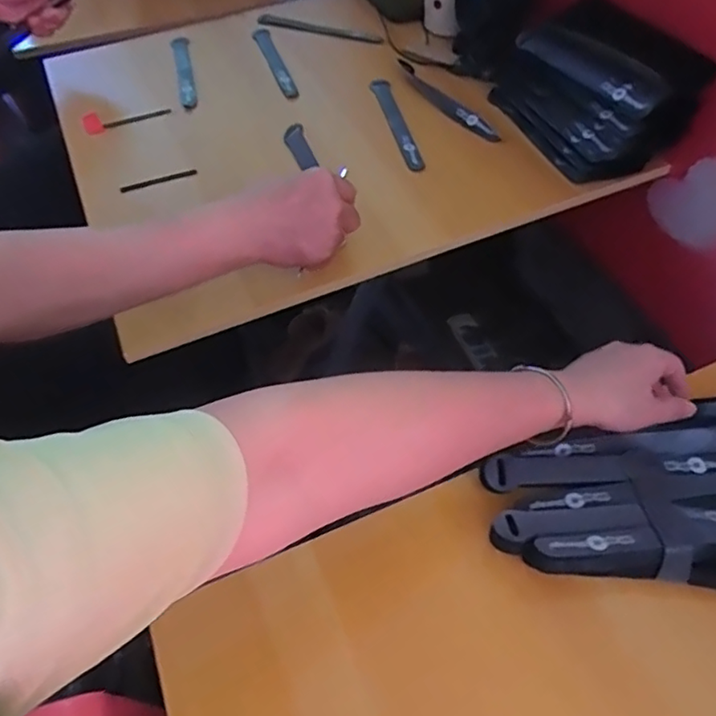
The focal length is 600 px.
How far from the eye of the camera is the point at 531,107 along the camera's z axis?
687mm

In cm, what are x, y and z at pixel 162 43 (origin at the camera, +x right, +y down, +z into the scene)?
(-33.2, -53.4, 101.6)

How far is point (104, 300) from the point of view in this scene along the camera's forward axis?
18.79 inches

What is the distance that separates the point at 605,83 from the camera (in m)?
0.635

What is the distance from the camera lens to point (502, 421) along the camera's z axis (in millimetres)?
376

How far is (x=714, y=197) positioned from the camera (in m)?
0.646

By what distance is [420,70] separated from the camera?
2.763 feet

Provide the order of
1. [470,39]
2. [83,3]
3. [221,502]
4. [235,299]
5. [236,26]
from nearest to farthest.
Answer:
[221,502], [235,299], [470,39], [236,26], [83,3]

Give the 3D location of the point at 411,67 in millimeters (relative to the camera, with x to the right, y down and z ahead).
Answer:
(75, -407, 837)

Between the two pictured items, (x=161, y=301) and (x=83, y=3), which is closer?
(x=161, y=301)

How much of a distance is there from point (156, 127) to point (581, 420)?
0.648 m

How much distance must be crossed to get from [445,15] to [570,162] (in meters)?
0.382

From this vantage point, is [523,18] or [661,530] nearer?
[661,530]

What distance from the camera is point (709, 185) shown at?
25.48 inches

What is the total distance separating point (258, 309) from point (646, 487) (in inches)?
14.17

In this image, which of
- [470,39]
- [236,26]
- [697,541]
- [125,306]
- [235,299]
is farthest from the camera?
[236,26]

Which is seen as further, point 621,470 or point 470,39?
point 470,39

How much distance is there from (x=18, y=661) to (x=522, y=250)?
1126mm

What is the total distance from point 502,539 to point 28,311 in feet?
1.264

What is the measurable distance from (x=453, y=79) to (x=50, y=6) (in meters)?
0.608

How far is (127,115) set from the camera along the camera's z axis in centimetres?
78.2

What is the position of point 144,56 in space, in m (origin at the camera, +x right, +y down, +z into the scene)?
(-0.367, -0.517, 1.026)

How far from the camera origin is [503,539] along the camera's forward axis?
407 mm
